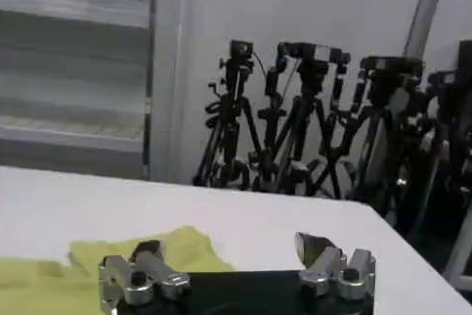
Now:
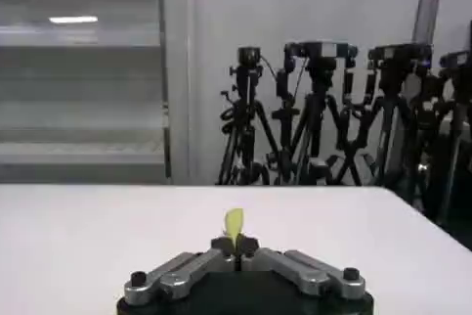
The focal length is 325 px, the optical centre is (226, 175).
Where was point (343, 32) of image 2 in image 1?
[338, 39]
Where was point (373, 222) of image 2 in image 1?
[353, 238]
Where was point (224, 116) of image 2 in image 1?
[209, 109]
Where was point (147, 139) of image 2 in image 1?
[126, 123]
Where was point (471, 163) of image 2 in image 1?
[447, 182]
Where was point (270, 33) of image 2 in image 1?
[266, 32]
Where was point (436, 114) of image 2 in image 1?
[419, 130]
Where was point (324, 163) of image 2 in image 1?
[306, 168]
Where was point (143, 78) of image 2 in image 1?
[128, 60]
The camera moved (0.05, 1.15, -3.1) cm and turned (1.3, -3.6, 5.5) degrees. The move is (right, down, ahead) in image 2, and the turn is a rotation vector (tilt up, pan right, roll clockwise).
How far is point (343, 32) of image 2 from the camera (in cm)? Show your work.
Match in image 1: (338, 39)
Lens distortion: small
Without the rotation = (338, 39) rotated by (-1.3, 3.6, -5.5) degrees = (347, 33)
Parallax in x = 347 - 343 = 4 px, too small to triangulate
Depth by eye: about 151.6 cm
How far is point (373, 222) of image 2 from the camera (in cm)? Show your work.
Match in image 1: (353, 238)
Lens distortion: small
Without the rotation = (353, 238) rotated by (-1.3, 3.6, -5.5) degrees = (384, 234)
Parallax in y = 234 - 222 = 12 px
Pixels from centre = 234 - 175 = 59 px
Depth = (focal length * move down - pixels from centre * move ahead) / parallax = (325 * 1.15 - 59 * (-3.1)) / 12 = (373.75 - (-182.9)) / 12 = 556.65 / 12 = 46.4 cm
